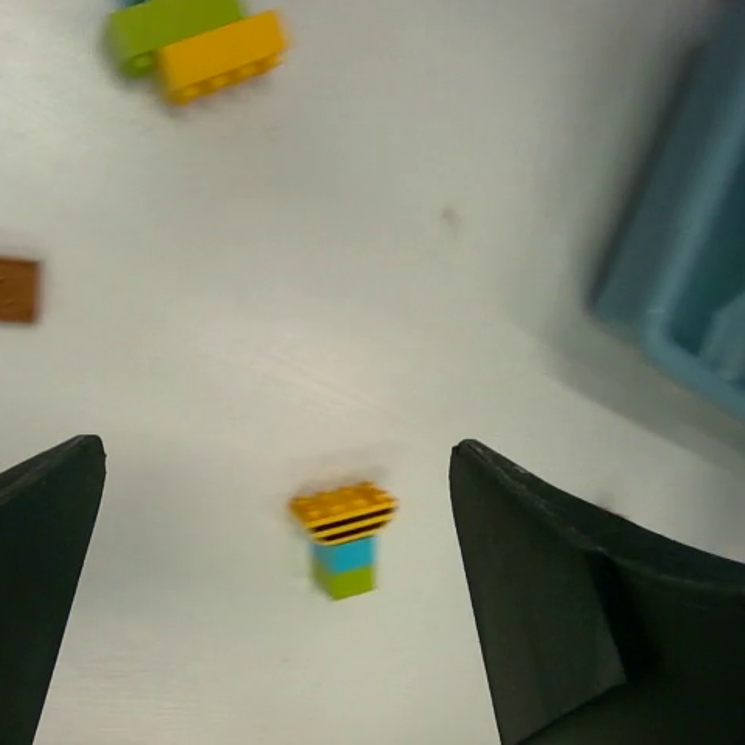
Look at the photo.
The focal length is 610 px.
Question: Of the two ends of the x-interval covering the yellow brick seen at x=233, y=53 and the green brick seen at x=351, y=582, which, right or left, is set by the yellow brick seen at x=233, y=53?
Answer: Left.

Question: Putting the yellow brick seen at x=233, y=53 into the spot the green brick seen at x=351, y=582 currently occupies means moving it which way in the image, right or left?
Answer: Right.

